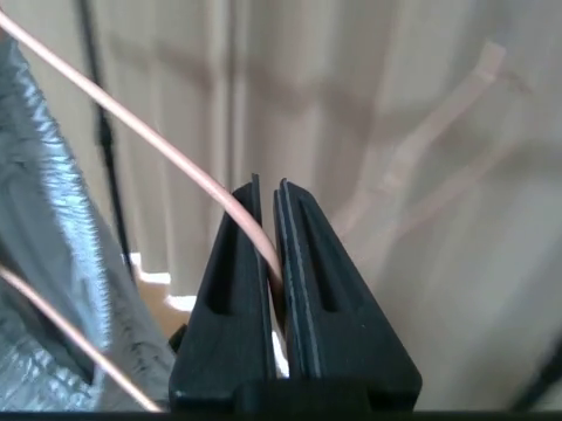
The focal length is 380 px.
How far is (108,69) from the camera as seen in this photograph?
0.832m

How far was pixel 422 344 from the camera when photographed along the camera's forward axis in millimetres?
923

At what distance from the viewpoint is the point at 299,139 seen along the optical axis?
2.463 feet

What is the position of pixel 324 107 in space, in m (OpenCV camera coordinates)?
(0.076, -0.182, 0.684)

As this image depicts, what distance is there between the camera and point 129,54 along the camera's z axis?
790 mm

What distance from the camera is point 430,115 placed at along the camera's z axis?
635 millimetres

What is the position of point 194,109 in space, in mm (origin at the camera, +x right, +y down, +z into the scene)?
(-183, -215, 794)

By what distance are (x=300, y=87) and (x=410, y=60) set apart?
7.31 inches

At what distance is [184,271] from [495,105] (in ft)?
2.954

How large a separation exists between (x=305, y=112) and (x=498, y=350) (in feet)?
2.100

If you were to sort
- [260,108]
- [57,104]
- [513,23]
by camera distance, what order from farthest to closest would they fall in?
[57,104], [260,108], [513,23]

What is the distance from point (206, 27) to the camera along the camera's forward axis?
0.693 m

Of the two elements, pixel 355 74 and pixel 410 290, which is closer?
pixel 355 74

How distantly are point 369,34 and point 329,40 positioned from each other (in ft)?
0.209

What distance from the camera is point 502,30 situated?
540 millimetres

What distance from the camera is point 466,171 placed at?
0.660m

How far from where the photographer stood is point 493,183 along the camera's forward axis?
25.78 inches

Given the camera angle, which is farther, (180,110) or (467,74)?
(180,110)

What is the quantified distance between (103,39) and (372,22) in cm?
56.7

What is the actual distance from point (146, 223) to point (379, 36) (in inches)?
32.56

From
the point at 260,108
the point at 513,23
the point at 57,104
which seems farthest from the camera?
the point at 57,104

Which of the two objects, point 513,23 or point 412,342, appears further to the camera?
point 412,342

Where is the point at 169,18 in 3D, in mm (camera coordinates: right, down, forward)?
(-208, -359, 688)
